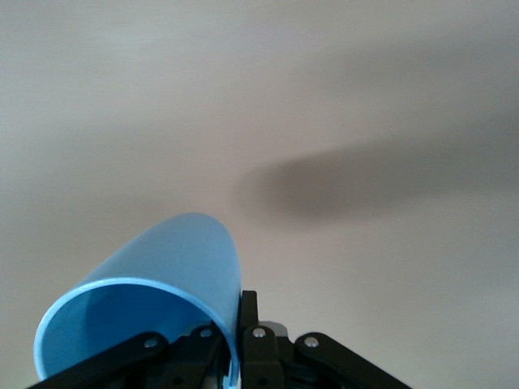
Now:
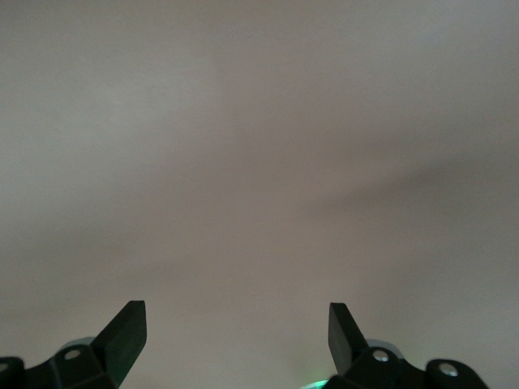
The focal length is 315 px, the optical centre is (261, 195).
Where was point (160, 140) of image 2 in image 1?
[204, 129]
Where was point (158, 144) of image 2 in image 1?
[201, 136]
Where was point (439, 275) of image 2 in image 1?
out of view
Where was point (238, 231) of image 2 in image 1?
[315, 274]
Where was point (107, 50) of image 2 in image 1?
out of view
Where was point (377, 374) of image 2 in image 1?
on the gripper
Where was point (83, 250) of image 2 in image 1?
[86, 274]
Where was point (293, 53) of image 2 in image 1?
out of view
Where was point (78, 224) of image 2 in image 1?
[77, 241]
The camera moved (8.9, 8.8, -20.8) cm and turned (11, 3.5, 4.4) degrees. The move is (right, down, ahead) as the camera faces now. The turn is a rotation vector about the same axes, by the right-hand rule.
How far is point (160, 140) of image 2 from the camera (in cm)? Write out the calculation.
Match in image 1: (204, 129)
Lens distortion: small
With the camera's turn undone = (204, 129) rotated by (-11, -3.5, -4.4) degrees = (183, 195)
Parallax in y = 195 − 140 = 55 px
Pixels from centre = 195 − 195 = 0 px
Depth = (focal length × move down − pixels from centre × move ahead) / parallax = (315 × 8.8 − 0 × (-20.8)) / 55 = (2772 − 0) / 55 = 2772 / 55 = 50.4 cm
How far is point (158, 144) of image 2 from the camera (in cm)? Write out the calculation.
Match in image 1: (201, 136)
Lens distortion: small
With the camera's turn undone = (201, 136) rotated by (-11, -3.5, -4.4) degrees = (180, 202)
Parallax in y = 202 − 144 = 58 px
Pixels from centre = 202 − 195 = 7 px
Depth = (focal length × move down − pixels from centre × move ahead) / parallax = (315 × 8.8 − 7 × (-20.8)) / 58 = (2772 − (-145.6)) / 58 = 2917.6 / 58 = 50.3 cm
